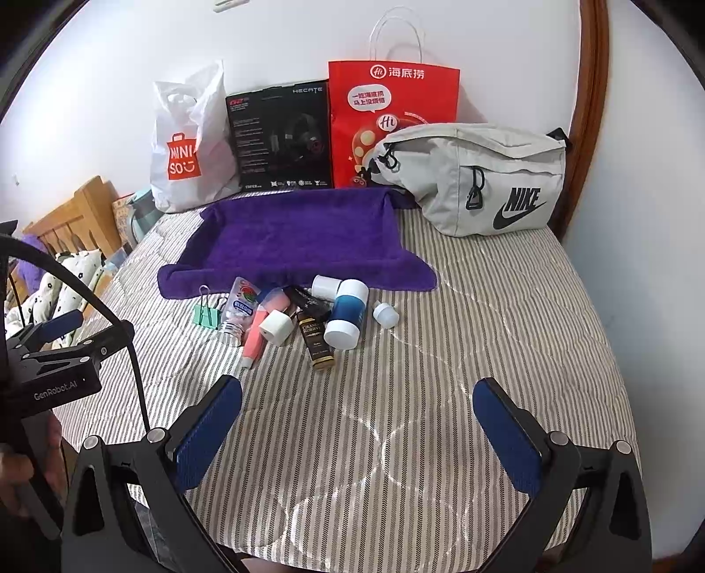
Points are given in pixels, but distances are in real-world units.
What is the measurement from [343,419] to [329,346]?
0.085 meters

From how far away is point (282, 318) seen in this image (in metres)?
0.291

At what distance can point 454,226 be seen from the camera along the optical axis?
0.405m

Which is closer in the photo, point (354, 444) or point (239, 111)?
point (354, 444)

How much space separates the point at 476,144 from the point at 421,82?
15.7cm

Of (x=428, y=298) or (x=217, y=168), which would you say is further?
(x=217, y=168)

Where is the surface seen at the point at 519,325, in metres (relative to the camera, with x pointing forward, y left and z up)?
(0.305, -0.209, -0.033)

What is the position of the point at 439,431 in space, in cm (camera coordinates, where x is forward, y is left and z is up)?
(22.8, -7.7, -12.5)

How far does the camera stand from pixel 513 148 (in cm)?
36.4

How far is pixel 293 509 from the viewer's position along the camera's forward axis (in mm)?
181

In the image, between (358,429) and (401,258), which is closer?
(358,429)

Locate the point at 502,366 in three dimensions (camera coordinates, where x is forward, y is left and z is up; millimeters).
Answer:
(270, -163, -75)

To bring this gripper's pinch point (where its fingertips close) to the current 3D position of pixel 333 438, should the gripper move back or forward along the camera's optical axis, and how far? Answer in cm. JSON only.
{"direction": "forward", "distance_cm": 9.8}

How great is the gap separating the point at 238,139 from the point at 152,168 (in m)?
0.234

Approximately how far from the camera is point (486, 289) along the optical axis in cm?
34.7

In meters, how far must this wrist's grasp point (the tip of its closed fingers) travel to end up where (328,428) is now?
0.137

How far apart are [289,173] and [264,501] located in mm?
560

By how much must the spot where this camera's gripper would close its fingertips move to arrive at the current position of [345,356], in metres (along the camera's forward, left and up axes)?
(0.158, 0.015, -0.024)

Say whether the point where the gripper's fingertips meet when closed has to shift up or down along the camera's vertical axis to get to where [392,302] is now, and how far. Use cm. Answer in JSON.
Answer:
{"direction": "up", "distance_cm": 3.3}

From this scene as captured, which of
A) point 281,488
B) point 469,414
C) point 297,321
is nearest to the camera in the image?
point 281,488

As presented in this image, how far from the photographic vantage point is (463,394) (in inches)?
9.96

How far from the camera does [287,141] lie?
0.461 m

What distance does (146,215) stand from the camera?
1.738 feet

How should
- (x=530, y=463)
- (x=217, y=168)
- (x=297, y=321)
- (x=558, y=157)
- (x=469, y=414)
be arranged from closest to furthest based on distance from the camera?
(x=530, y=463) → (x=469, y=414) → (x=297, y=321) → (x=558, y=157) → (x=217, y=168)

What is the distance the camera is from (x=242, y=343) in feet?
0.972

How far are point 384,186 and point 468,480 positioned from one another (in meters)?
0.500

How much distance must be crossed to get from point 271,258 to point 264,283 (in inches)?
2.57
